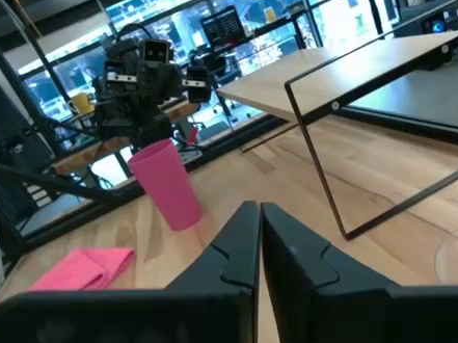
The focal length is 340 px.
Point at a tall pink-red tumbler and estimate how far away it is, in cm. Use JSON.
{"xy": [156, 163], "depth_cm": 48.9}
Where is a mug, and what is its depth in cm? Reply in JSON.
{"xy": [80, 105], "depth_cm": 200.2}
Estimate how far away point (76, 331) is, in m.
0.035
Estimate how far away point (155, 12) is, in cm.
437.7
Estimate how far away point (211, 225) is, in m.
0.513
